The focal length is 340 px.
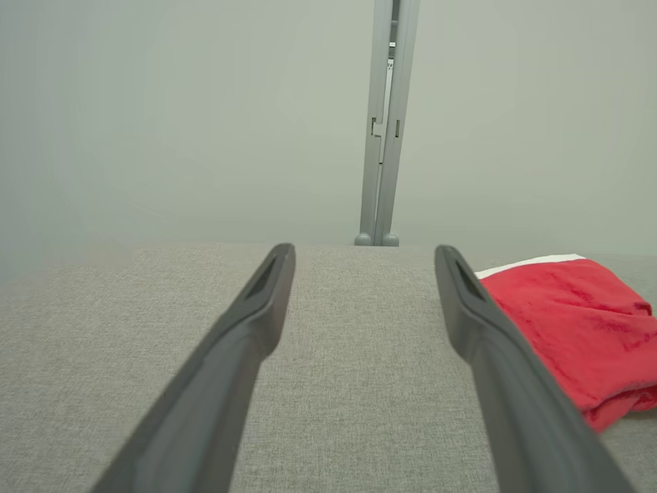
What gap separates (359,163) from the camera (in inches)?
28.55

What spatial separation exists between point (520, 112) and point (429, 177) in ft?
0.751

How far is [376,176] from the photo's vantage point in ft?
2.421

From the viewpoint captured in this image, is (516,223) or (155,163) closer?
(155,163)

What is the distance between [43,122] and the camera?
680mm

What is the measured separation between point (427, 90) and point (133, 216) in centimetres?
68.8

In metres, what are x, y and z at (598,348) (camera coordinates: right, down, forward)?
(0.200, 0.076, 0.234)

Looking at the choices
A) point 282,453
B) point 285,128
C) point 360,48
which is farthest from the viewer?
point 285,128

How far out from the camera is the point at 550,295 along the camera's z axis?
27.1cm

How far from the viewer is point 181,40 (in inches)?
24.25

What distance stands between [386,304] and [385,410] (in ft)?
0.387

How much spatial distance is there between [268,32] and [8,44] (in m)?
0.475

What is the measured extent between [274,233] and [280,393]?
1.871 feet

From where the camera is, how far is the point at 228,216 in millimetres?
779

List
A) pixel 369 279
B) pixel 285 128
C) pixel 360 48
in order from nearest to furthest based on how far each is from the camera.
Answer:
pixel 369 279
pixel 360 48
pixel 285 128

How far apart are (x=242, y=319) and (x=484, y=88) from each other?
0.744 meters

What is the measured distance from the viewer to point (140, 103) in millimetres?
666

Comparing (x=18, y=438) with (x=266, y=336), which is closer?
(x=266, y=336)

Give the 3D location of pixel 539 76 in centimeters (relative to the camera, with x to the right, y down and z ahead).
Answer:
(42.7, -34.5, 63.7)

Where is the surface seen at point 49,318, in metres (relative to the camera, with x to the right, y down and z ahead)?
(-0.265, 0.068, 0.334)

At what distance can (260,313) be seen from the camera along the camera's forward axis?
78mm

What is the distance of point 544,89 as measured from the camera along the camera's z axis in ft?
2.124

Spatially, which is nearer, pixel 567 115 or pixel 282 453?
pixel 282 453
